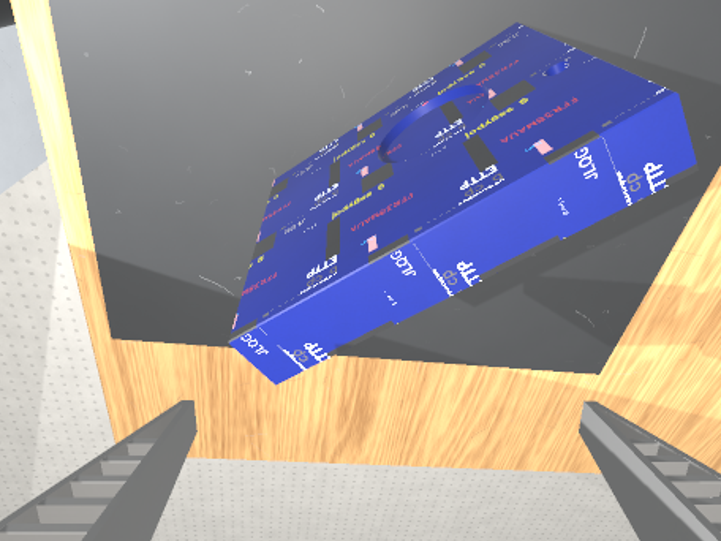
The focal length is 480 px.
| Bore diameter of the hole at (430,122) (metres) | 0.051 |
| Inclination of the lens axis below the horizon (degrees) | 55 |
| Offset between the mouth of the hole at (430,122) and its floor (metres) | 0.004 |
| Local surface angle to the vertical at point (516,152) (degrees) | 0 |
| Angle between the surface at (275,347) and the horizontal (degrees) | 0 |
